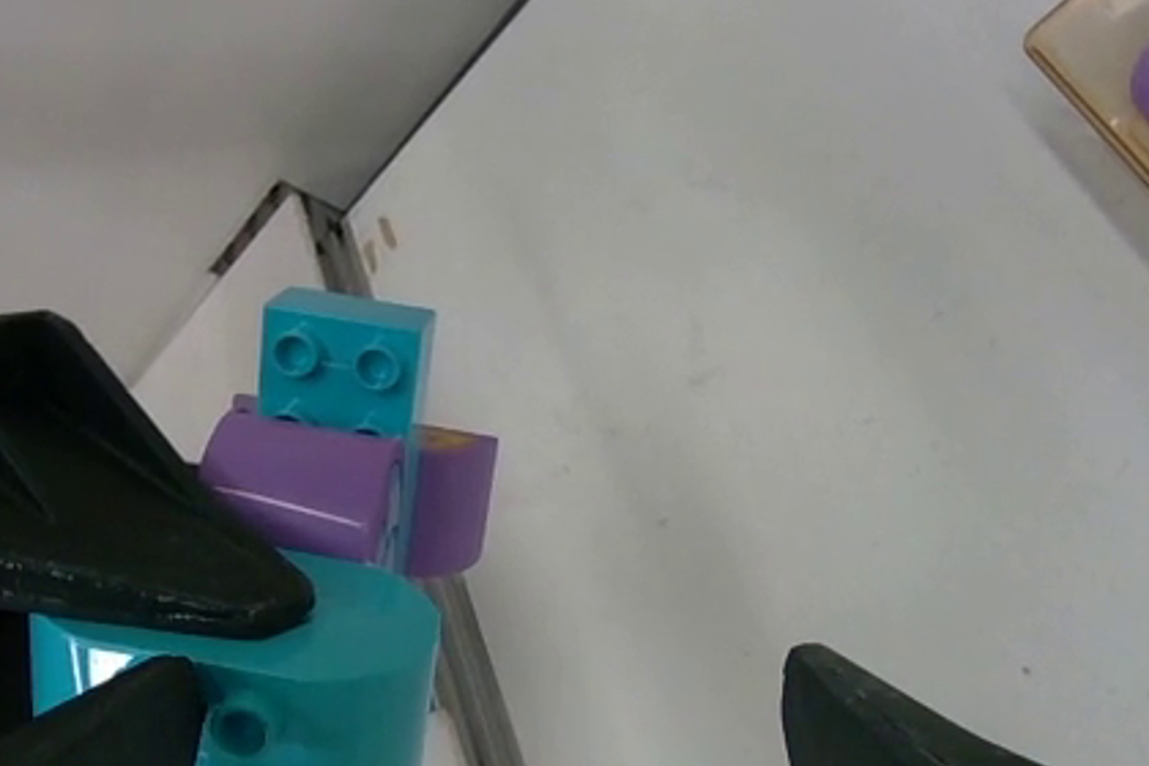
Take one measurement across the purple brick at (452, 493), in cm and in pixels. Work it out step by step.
True span ≈ 3.1 cm
Edge pixels: (444, 575), (459, 431)
Span in pixels = sqrt((459 - 444)^2 + (575 - 431)^2) = 145 px
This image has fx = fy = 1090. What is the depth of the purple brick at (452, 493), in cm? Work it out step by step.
Depth = focal length * true span / span in pixels = 1090 * 3.1 / 145 = 23.3 cm
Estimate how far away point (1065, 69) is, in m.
0.32
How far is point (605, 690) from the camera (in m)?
0.47
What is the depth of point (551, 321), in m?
0.54
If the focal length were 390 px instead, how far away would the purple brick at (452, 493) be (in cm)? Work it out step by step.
Depth = focal length * true span / span in pixels = 390 * 3.1 / 145 = 8.3 cm
